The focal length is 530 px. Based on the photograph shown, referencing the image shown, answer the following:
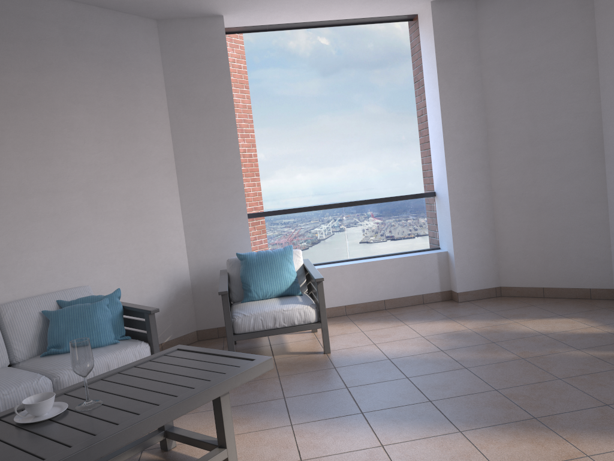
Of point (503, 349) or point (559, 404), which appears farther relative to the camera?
point (503, 349)

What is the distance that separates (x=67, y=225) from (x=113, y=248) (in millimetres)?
417

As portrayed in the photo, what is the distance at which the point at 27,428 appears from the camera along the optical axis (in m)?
2.08

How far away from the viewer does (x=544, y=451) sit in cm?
236

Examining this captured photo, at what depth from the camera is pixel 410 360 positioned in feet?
12.3

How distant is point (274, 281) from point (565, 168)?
2.81 meters

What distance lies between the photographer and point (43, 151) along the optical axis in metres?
3.84

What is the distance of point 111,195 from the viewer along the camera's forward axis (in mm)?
4264

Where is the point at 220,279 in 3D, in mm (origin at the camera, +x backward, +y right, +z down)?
(-4347, -708, 399)

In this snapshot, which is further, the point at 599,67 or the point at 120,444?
the point at 599,67

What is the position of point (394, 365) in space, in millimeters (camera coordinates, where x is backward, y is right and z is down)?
(-3670, 602, 933)

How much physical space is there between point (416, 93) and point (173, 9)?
262 cm

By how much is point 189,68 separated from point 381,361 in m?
3.01

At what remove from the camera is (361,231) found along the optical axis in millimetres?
5421

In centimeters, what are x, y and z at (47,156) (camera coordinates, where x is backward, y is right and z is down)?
(-386, -188, -54)

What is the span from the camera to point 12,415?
7.37 ft

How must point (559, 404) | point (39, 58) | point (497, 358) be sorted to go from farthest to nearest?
point (39, 58)
point (497, 358)
point (559, 404)

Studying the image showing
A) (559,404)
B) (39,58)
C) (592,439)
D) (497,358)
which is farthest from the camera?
(39,58)

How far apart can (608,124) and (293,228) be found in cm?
295

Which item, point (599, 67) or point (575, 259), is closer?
point (599, 67)

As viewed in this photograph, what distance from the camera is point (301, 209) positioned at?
5297 mm

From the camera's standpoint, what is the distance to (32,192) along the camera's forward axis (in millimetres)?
3764

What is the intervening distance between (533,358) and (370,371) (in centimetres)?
107
